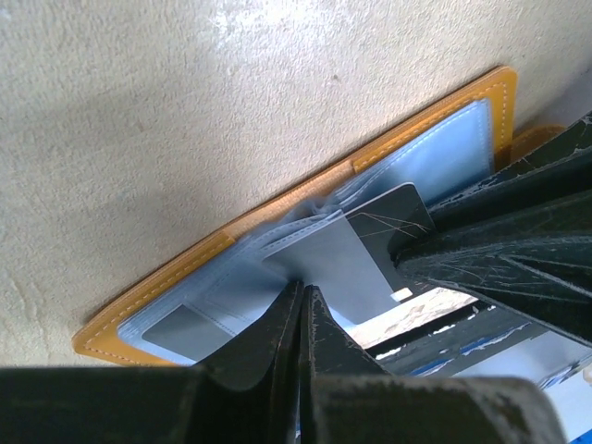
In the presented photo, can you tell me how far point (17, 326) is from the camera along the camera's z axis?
11.9 centimetres

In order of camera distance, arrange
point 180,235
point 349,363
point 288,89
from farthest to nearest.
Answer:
point 180,235 > point 288,89 > point 349,363

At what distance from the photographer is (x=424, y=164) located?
0.129 metres

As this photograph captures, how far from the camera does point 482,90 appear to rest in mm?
120

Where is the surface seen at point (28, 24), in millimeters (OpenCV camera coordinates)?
(-46, -34, 71)

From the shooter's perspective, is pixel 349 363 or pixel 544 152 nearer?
pixel 349 363

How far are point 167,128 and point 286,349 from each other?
0.057 m

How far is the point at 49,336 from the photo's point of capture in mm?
127

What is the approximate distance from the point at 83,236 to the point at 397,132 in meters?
0.092

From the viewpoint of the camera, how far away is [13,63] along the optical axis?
0.074 m

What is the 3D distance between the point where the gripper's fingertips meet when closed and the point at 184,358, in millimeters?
55

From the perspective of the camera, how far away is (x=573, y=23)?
118 millimetres

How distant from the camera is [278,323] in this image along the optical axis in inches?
3.97

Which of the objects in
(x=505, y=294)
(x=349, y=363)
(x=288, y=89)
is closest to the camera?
(x=349, y=363)

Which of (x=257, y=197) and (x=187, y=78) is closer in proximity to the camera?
(x=187, y=78)

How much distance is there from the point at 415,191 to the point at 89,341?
11.6 centimetres

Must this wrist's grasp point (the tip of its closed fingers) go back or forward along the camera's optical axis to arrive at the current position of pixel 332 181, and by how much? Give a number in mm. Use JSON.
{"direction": "back", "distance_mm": 24}

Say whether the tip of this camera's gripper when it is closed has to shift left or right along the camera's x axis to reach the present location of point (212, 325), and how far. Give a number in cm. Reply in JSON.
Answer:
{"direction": "left", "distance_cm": 3.4}

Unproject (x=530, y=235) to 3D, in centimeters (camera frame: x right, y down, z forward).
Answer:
(7.0, 0.4, 11.2)

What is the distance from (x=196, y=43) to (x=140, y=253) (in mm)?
62

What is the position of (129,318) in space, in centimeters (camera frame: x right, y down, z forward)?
(-5.2, 3.1, 12.9)

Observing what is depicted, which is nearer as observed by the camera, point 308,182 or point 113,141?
point 113,141

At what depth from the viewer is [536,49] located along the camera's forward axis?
0.394ft

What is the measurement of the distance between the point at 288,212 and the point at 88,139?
0.191ft

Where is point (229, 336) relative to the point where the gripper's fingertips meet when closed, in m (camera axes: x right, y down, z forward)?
(-0.029, 0.020, 0.013)

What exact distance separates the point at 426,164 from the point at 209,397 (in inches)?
4.42

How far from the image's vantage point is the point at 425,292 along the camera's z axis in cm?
20.3
